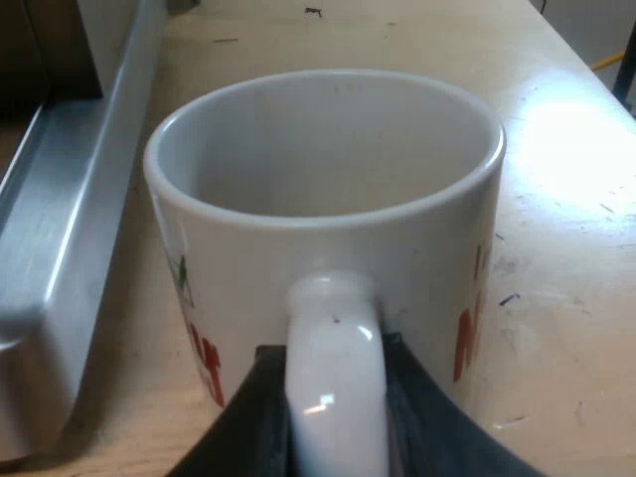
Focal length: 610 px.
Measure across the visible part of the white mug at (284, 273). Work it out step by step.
True size ≈ 7.6 cm
Endpoints: (173, 273), (486, 273)
Size in the image = 486 − 173 = 313 px
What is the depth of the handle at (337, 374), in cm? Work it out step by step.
True size ≈ 1.6 cm
Endpoints: (285, 376), (384, 373)
Size in the image = √((384 − 285)² + (376 − 373)²) = 99 px
Distance = focal length × true size ÷ size in the image = 610 × 1.6 ÷ 99 = 9.9 cm
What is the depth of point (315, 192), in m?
0.188
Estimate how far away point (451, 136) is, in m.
0.163
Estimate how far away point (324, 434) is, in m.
0.088
